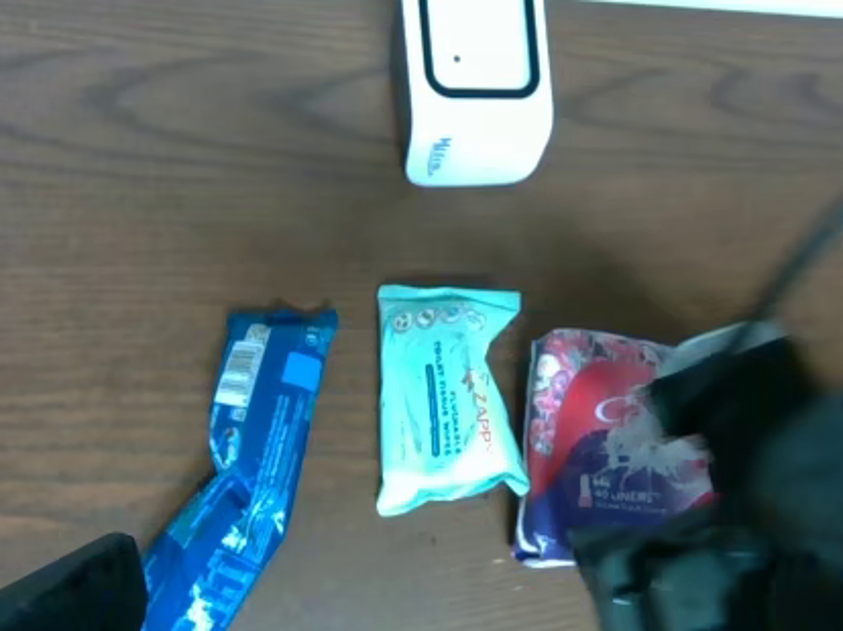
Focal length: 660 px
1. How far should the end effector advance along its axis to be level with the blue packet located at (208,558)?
15.8 cm
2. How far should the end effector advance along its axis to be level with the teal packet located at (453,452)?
21.0 cm
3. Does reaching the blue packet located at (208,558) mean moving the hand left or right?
left
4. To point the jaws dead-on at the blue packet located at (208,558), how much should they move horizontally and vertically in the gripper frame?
11.4 cm left, 15.4 cm down
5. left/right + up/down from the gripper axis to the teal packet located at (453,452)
0.1 cm left, 13.1 cm down
